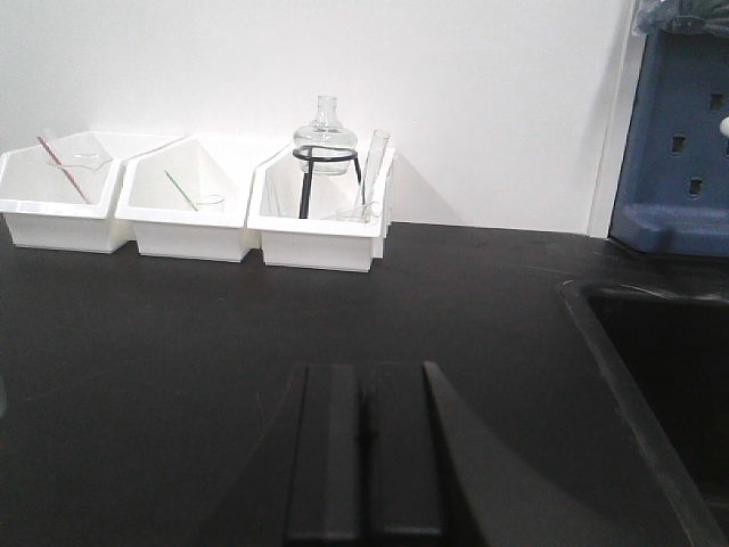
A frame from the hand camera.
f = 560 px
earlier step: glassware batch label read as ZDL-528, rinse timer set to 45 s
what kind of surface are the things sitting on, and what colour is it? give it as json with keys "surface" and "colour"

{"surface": "lab bench", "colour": "black"}

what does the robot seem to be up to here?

handling or sorting lab glassware

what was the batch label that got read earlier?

the batch label was ZDL-528.

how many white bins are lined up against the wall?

three white bins

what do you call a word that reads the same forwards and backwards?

a palindrome

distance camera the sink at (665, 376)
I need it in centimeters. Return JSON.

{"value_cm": 67.5}

